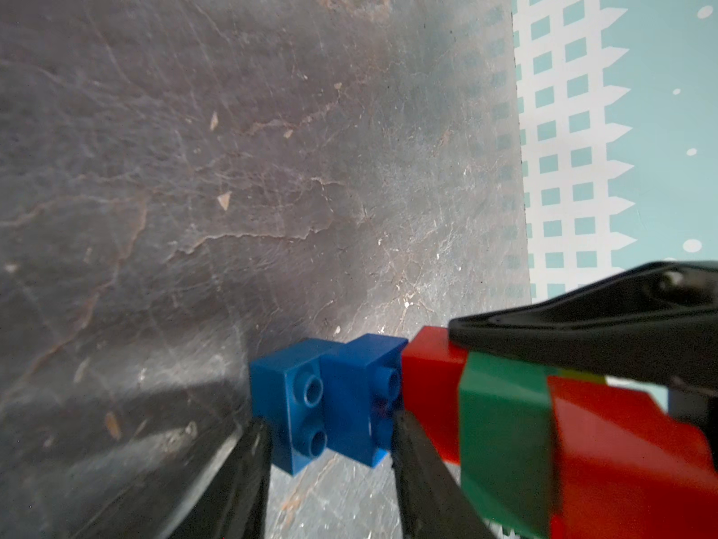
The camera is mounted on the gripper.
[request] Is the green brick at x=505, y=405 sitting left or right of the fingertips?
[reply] Right
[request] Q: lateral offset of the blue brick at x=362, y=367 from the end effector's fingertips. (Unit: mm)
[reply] 11 mm to the right
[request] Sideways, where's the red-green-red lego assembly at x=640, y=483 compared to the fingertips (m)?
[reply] 0.059 m to the right
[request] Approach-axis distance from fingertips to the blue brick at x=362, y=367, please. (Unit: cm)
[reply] Approximately 1.0 cm
